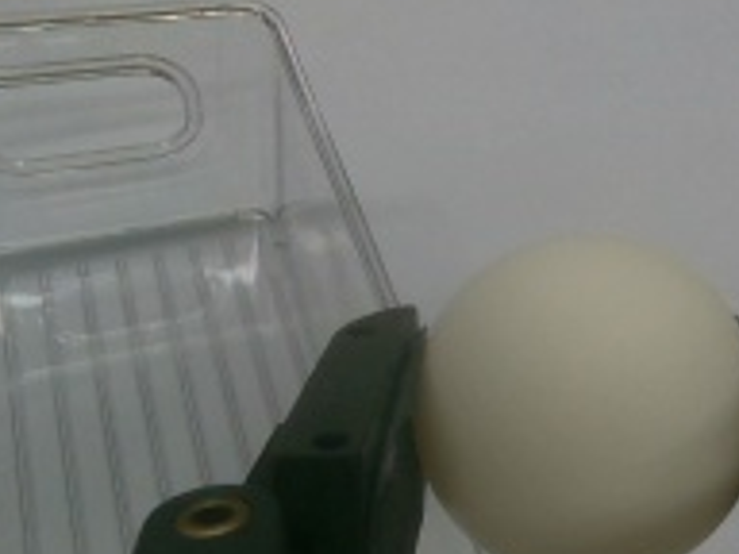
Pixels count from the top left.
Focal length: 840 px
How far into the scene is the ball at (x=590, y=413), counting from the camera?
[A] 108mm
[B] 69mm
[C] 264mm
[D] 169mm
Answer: [B] 69mm
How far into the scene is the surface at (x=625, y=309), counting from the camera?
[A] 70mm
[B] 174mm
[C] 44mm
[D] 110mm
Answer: [A] 70mm
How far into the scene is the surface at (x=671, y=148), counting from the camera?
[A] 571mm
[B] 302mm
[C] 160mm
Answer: [B] 302mm
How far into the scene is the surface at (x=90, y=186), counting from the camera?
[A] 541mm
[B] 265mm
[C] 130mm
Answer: [B] 265mm
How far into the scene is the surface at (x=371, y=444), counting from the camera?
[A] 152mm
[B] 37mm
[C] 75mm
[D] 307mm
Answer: [C] 75mm
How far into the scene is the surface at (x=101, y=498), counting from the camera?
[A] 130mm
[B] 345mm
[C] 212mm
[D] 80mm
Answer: [C] 212mm
